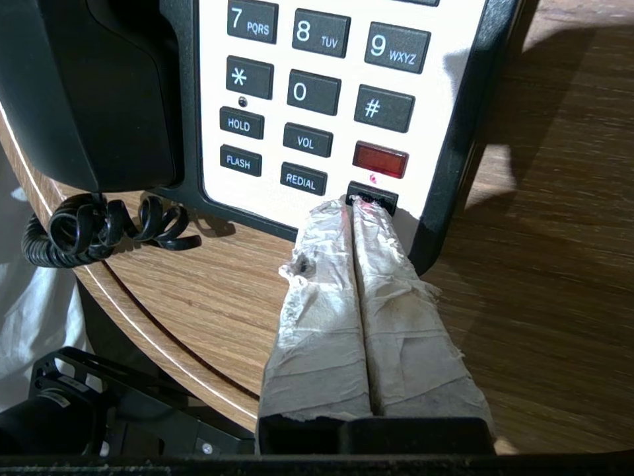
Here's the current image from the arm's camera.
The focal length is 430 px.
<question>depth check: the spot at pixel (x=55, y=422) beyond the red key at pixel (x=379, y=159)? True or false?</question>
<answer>true</answer>
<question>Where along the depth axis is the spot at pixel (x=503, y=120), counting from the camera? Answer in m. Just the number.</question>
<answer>0.12</answer>
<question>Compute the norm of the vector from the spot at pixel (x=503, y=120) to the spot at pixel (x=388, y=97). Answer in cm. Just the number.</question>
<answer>4</answer>
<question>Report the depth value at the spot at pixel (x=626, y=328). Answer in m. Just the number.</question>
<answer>0.13</answer>
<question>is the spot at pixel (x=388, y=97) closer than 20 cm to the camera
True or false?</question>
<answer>true</answer>
